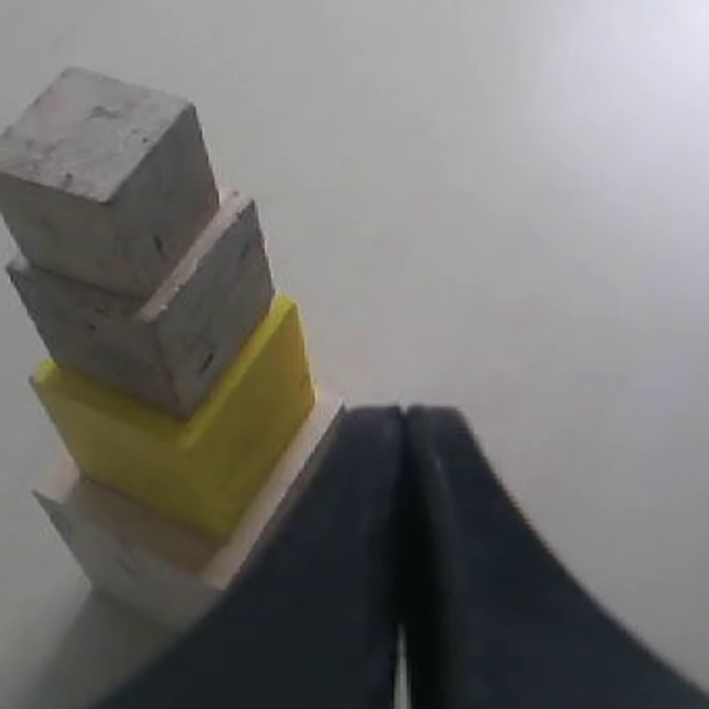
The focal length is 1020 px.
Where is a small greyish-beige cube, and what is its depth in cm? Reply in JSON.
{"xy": [103, 188], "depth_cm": 24.1}
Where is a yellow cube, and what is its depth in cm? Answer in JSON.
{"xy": [194, 470], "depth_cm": 30.4}
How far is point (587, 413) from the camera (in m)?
0.454
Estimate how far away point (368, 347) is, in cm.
48.4
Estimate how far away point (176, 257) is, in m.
0.274
